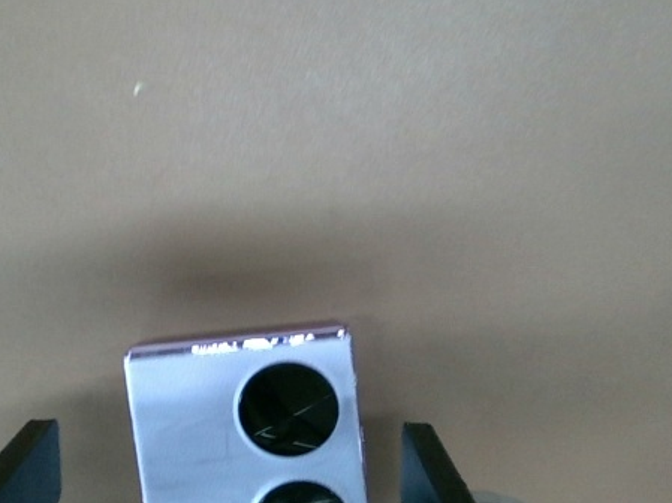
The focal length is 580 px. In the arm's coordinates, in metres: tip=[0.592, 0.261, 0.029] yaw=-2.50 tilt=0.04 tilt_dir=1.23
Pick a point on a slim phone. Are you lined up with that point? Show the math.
Slim phone: at (249, 440)
Spot straight below the gripper: (237, 403)
Gap right in the image ≈ 0.003 m
Gap up in the image ≈ -0.012 m
Image right, in the arm's axes = (cos(yaw), sin(yaw)) = (cos(-2.50), sin(-2.50)) = (-0.801, -0.598)
Image up, in the arm's axes = (-sin(yaw), cos(yaw)) = (0.598, -0.801)
Move = gap right * image right + gap up * image up = 0.003 * (-0.801, -0.598) + (-0.012) * (0.598, -0.801) = (-0.010, 0.008) m
New position = tip + move = (0.592, 0.261) + (-0.010, 0.008) = (0.582, 0.269) m
Length of the move = sqrt((-0.010)^2 + 0.008^2) = 0.013 m
Lined up (within 0.02 m)? 0.013 < 0.02, so yes
